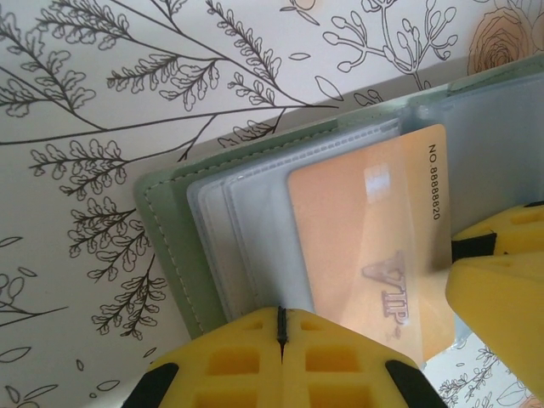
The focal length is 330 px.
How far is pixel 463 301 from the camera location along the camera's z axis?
0.317ft

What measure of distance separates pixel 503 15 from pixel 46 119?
0.514 ft

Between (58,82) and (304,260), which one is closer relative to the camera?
(58,82)

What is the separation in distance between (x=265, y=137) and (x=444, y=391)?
0.145m

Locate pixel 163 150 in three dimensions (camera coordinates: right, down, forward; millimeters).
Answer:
(-28, -13, 83)

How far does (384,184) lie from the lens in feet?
0.316

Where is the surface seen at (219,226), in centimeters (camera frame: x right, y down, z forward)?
(-1.4, 0.5, 8.2)

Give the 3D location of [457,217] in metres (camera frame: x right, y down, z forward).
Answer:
(0.066, 0.005, 0.119)

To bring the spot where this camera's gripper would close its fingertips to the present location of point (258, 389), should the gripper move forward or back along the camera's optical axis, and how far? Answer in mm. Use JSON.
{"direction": "back", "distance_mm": 37}

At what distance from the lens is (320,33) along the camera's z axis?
0.312ft

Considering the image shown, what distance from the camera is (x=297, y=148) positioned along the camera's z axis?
0.086 metres

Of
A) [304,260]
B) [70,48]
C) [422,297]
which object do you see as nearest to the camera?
[70,48]

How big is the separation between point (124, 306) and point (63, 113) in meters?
0.049

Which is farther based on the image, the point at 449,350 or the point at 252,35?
the point at 449,350

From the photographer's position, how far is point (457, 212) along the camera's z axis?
4.66 inches

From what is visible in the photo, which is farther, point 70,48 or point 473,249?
point 473,249

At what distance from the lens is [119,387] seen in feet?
0.291

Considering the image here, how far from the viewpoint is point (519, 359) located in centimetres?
8.4

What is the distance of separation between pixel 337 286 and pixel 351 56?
0.228 ft

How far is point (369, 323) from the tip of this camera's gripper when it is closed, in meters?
0.031

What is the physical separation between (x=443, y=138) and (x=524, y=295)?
0.158 feet

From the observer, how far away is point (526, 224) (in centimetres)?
10.9

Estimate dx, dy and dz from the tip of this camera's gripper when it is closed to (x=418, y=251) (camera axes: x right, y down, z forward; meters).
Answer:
(0.045, -0.019, 0.014)

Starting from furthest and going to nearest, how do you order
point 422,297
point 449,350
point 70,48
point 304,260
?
point 449,350 > point 422,297 > point 304,260 > point 70,48

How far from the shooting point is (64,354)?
0.082m

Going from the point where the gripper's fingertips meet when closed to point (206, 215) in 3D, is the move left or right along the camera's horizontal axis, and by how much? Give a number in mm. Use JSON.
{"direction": "left", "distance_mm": 19}
